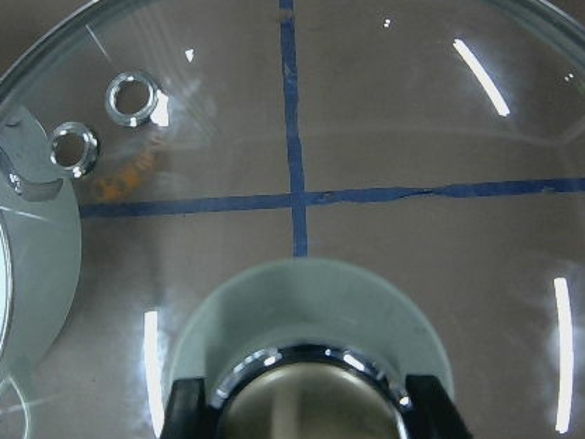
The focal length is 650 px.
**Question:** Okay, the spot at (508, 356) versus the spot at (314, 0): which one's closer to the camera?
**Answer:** The spot at (314, 0).

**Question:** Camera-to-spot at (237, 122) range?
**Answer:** 43.3 cm.

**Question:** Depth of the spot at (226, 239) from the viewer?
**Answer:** 46.1 cm.

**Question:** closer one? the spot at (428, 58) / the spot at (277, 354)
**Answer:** The spot at (277, 354).

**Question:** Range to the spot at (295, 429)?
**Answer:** 13.8 cm.

